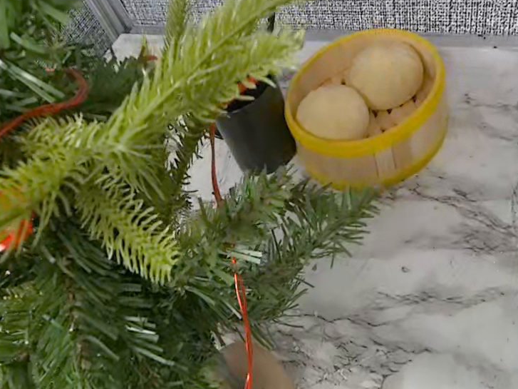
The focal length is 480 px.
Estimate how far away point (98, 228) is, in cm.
17.2
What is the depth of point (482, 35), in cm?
55.2
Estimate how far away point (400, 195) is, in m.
0.49
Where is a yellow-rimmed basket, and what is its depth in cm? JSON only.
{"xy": [376, 160], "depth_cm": 47.2}
